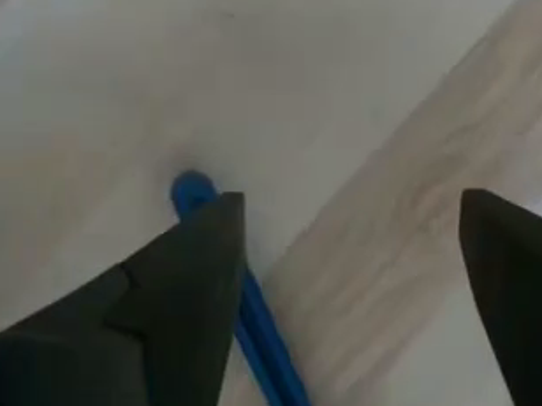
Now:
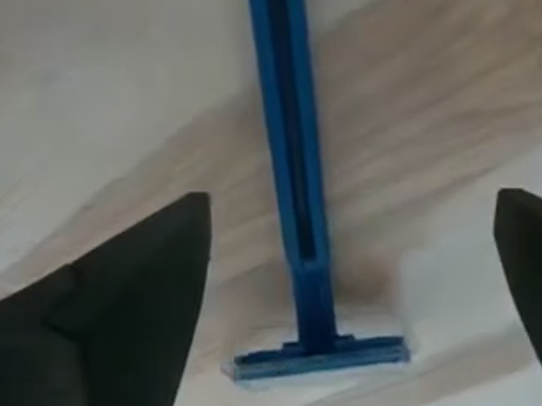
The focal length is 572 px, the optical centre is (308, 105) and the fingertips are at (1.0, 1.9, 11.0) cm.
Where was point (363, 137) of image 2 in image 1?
[319, 337]
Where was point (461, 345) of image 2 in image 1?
out of view
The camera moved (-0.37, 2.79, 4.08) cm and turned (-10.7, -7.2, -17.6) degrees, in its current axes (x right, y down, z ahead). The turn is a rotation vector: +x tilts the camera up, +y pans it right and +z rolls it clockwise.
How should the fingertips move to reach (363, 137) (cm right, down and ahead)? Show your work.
Match in image 1: (319, 337)
Lens distortion: small
Without the rotation = (319, 337) rotated by (10.7, 7.2, 17.6) degrees = (336, 226)
Shift in y = 226 - 137 = 89 px
Pixels from centre = 226 - 105 = 121 px
Depth = (focal length · move down - pixels from centre · move ahead) / shift = (572 · 2.79 - 121 · 4.08) / 89 = (1595.88 - 493.68) / 89 = 1102.2 / 89 = 12.4 cm
Right of the camera = (x - centre x) · depth / focal length = (363 - 308) · 12.4 / 572 = 1.2 cm
Down from the camera = (y - centre y) · depth / focal length = (137 - 105) · 12.4 / 572 = 0.7 cm
Offset = (right, down, depth) - fingertips = (1.2, 0.7, 12.4) - (1.0, 1.9, 11.0) = (0.2, -1.2, 1.4) cm
Between the fingers? no
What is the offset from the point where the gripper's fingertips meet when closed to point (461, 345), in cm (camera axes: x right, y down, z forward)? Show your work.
Match in image 1: out of view, so can't triangulate
Depth by eye ≈ 14.9 cm
Right of the camera = (x - centre x) · depth / focal length = (461 - 308) · 14.9 / 572 = 4.0 cm
Down from the camera = (y - centre y) · depth / focal length = (345 - 105) · 14.9 / 572 = 6.3 cm
Offset = (right, down, depth) - fingertips = (4.0, 6.3, 14.9) - (1.0, 1.9, 11.0) = (3.0, 4.4, 3.9) cm
Between the fingers? no
